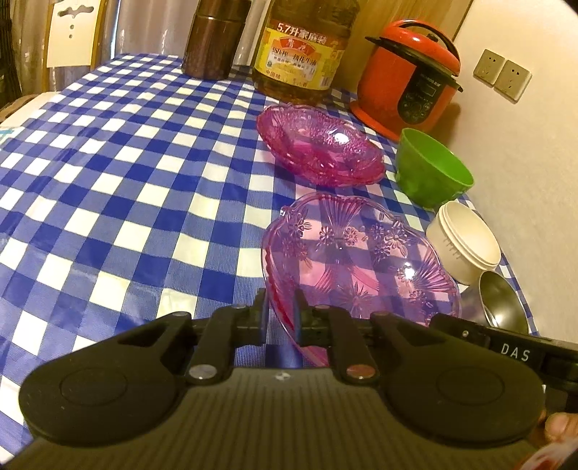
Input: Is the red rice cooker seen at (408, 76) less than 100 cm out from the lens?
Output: yes
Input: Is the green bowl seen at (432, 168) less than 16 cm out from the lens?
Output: no
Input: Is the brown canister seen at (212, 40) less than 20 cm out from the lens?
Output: no
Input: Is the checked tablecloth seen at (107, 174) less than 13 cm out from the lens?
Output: no
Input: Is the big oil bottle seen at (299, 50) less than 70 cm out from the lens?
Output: yes
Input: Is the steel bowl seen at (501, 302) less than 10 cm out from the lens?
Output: no
